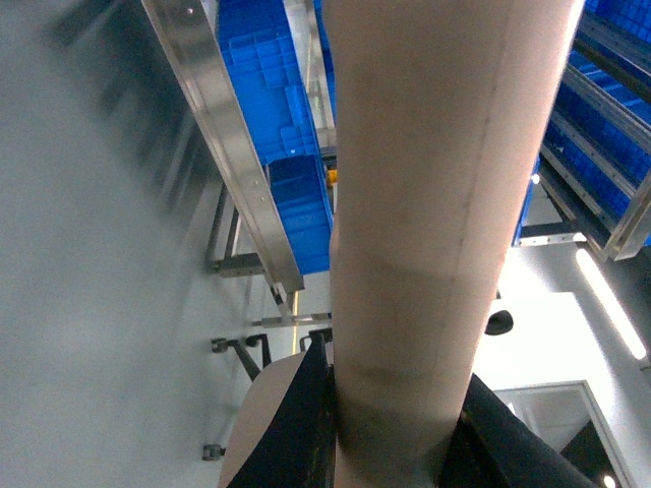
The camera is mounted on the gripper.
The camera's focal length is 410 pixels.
The distance from the camera to the beige handle at x=427, y=203 is six centimetres.
The camera sees the surface at x=464, y=419 at a depth of seven centimetres.
From the camera, the surface at x=608, y=97 is more distant than the surface at x=369, y=252 by one hundred fifteen centimetres.
Of the pair the surface at x=205, y=80 and the surface at x=367, y=326, the one farther out is the surface at x=205, y=80.
The scene depth at the surface at x=444, y=392 is seven centimetres.
